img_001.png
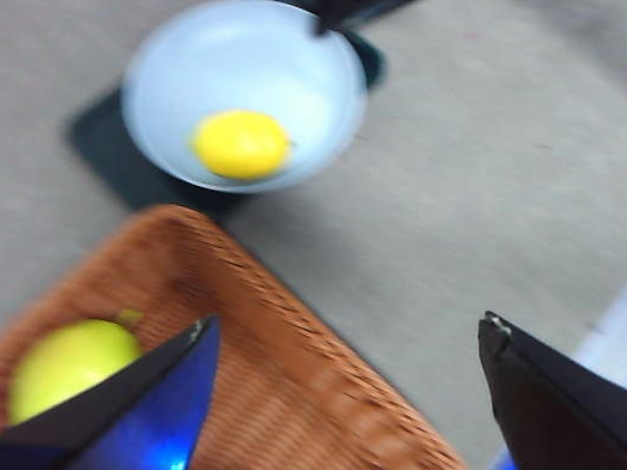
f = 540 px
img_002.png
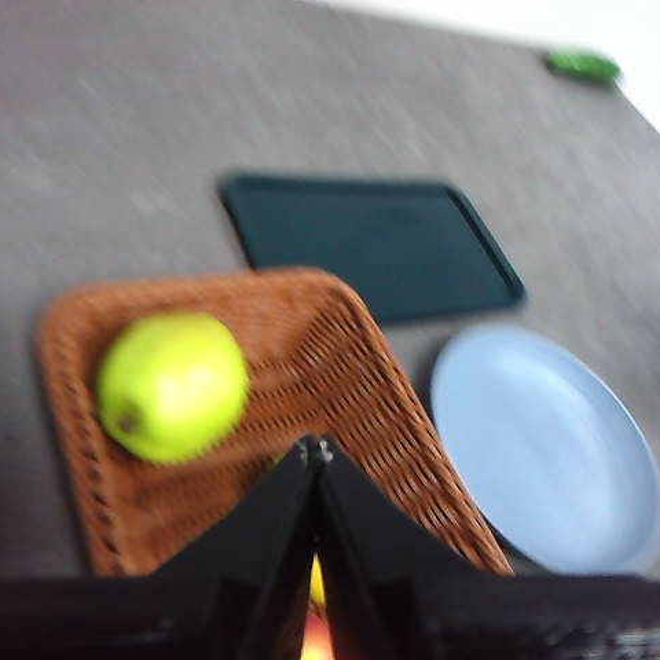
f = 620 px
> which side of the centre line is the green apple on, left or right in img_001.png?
left
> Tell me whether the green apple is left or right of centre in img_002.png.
left
